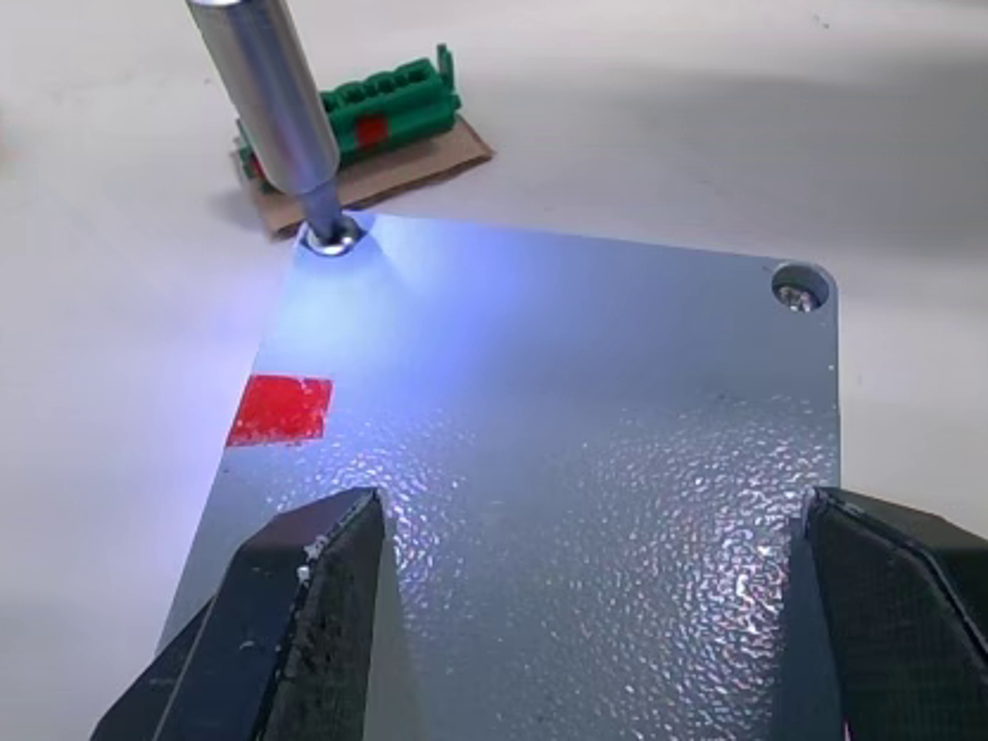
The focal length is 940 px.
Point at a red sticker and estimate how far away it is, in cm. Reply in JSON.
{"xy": [281, 409], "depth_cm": 11.2}
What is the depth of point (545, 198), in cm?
22.1
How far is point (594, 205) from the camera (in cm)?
22.0
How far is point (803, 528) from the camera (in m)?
0.101
